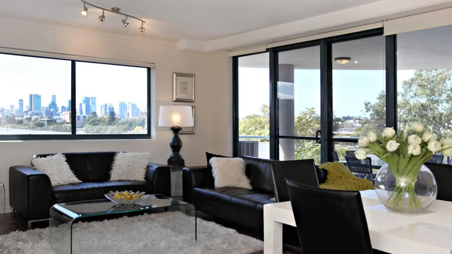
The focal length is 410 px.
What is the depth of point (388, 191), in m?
2.18
